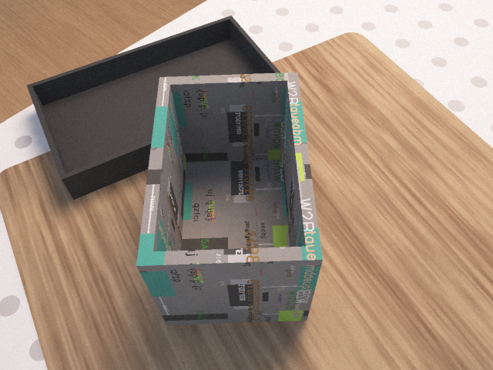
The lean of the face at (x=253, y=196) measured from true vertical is 90 degrees.
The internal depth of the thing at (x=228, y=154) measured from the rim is 8.0 cm.
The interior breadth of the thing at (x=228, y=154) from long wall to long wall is 7.4 cm.
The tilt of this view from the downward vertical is 35 degrees.
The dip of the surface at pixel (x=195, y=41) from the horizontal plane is 90 degrees.
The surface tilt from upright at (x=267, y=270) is 0 degrees.
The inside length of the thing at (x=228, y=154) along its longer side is 11.6 cm.
